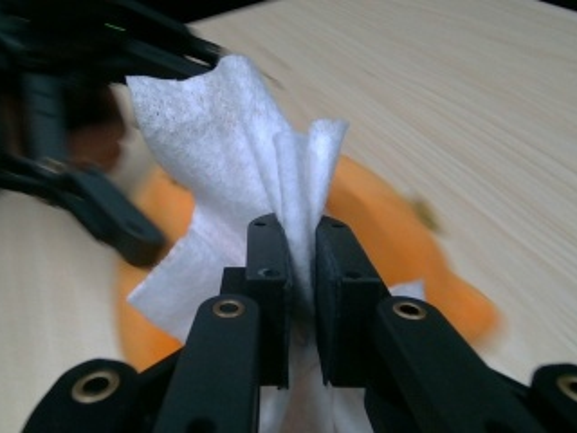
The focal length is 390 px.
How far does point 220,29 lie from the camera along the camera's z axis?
46.3cm

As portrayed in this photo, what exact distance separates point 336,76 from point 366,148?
11.1 cm

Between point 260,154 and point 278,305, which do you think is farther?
point 260,154

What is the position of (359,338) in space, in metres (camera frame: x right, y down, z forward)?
(0.013, 0.023, 0.075)

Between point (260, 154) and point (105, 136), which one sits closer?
point (260, 154)

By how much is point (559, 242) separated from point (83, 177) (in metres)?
0.249

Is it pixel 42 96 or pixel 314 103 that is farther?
pixel 314 103

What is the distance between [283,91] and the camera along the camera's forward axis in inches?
14.17

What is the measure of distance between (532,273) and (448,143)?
0.382ft

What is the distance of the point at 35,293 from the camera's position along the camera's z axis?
0.218 m

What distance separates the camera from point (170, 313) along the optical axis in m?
0.112

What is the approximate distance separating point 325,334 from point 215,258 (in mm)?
43

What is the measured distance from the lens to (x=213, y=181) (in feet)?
0.359

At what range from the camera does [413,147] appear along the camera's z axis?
0.979ft

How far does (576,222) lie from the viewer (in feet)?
0.804

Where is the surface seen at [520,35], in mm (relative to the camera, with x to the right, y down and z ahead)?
(234, -184, 417)

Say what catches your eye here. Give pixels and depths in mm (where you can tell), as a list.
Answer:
- wipe (235,163): 109 mm
- blurred orange plush toy (404,244)

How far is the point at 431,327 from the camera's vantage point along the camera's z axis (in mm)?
64
